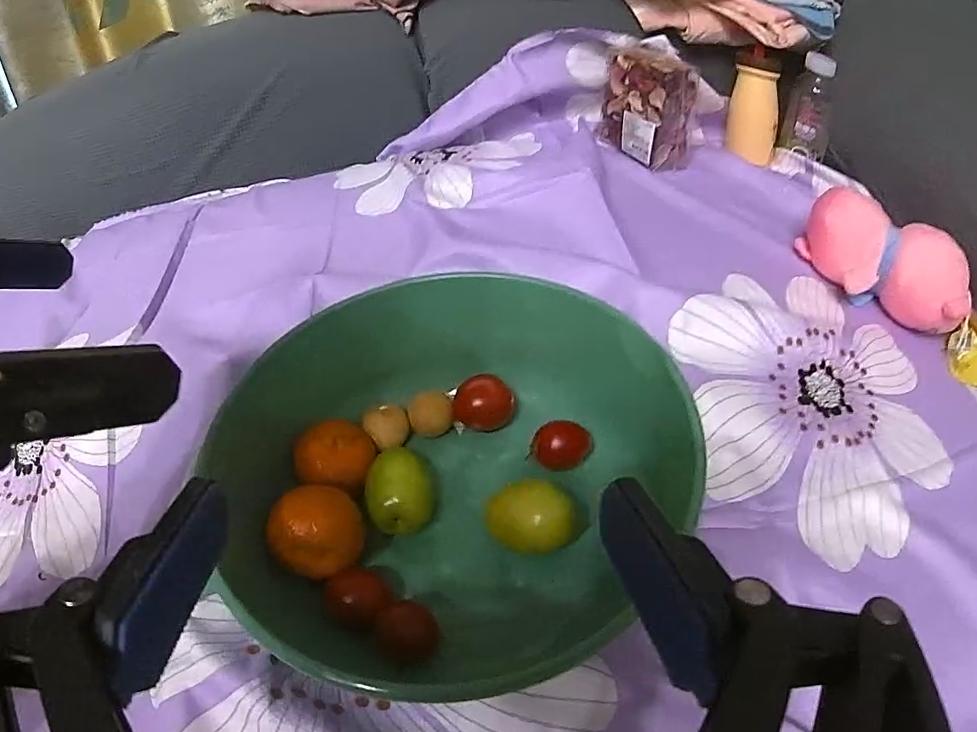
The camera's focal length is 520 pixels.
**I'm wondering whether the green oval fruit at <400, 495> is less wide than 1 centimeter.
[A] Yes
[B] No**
[B] No

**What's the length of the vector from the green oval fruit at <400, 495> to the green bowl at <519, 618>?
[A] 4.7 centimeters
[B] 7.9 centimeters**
[B] 7.9 centimeters

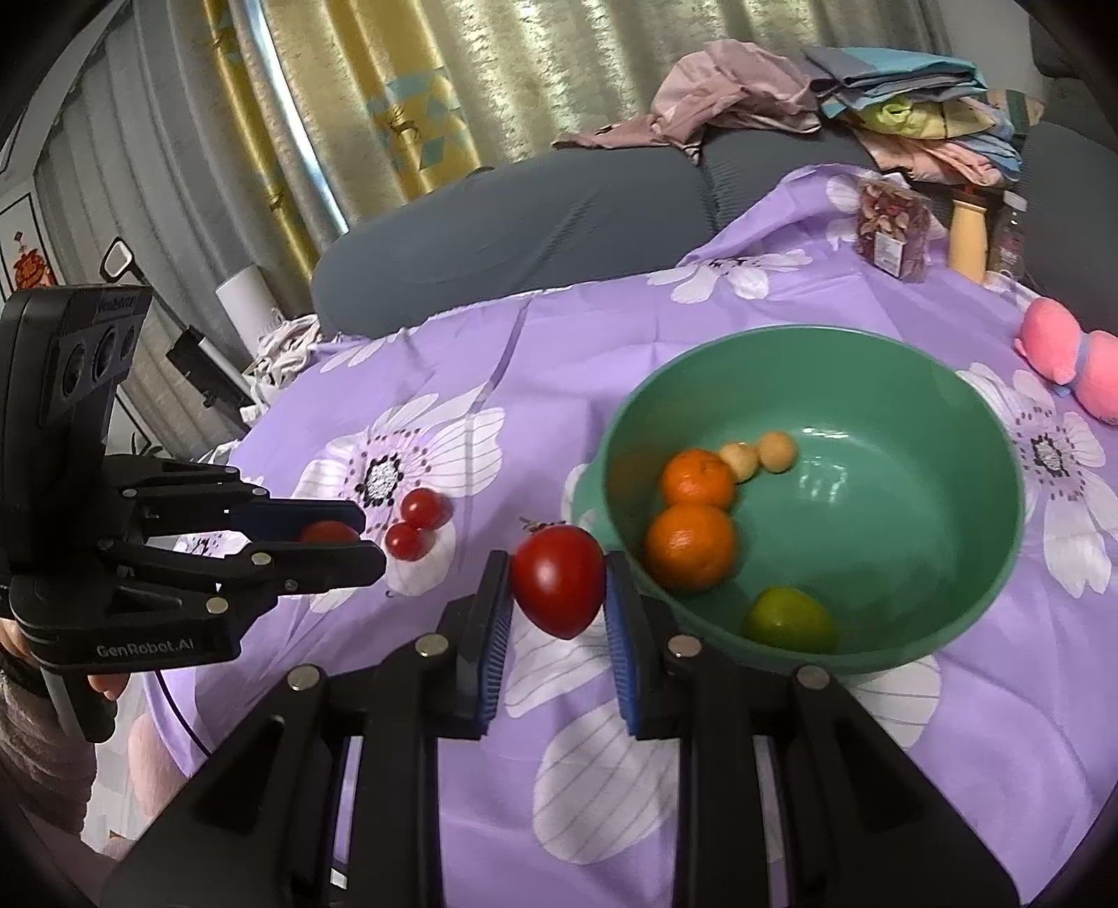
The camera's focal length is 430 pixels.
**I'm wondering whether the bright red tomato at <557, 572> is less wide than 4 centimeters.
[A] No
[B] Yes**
[B] Yes

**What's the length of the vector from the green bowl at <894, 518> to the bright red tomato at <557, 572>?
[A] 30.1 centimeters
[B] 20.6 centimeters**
[B] 20.6 centimeters

